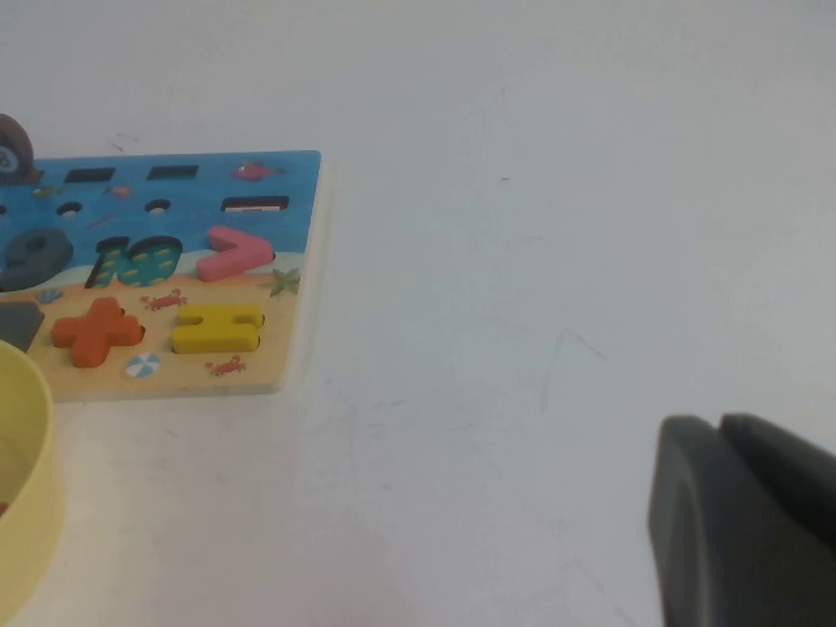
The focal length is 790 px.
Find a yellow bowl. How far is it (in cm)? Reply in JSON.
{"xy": [21, 495], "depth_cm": 21.9}
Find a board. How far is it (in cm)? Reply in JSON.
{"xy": [289, 182], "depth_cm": 41.9}
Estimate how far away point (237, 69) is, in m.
0.538
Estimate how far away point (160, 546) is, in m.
0.261
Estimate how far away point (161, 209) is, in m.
0.405
